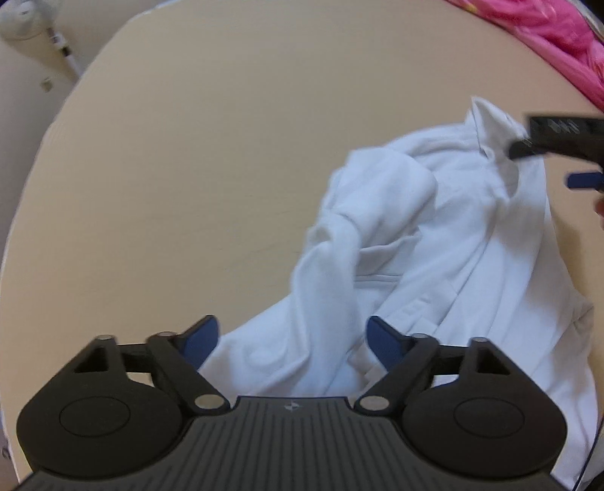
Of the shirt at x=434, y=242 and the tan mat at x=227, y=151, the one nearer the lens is the shirt.
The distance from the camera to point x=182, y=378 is 7.1 cm.
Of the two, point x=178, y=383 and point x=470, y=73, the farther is point x=470, y=73.
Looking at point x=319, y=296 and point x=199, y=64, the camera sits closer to point x=319, y=296.
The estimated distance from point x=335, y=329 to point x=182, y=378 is 9.5 cm.
